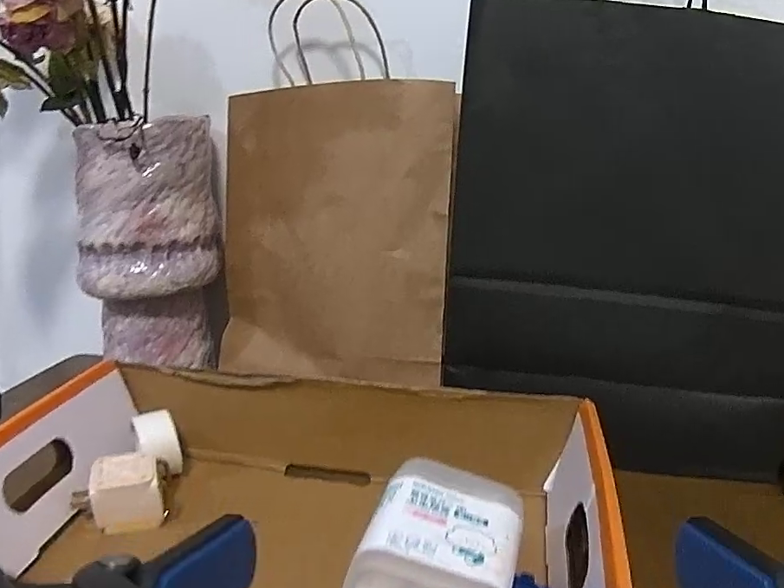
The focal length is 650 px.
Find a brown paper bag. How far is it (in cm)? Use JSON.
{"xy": [337, 229], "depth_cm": 48.4}
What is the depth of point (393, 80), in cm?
45.4
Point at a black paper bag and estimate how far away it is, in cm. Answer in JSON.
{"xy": [640, 212], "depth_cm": 40.3}
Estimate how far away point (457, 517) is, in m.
0.27
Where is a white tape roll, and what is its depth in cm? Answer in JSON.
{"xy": [155, 435], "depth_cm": 37.5}
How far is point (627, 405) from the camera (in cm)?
44.2
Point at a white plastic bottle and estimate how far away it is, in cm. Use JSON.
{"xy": [432, 554], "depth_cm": 24.0}
